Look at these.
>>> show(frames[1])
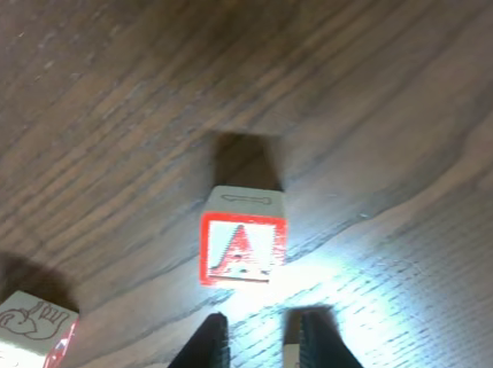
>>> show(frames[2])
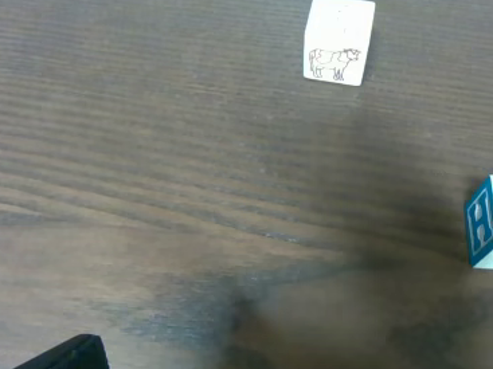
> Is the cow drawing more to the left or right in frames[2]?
right
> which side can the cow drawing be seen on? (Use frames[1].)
left
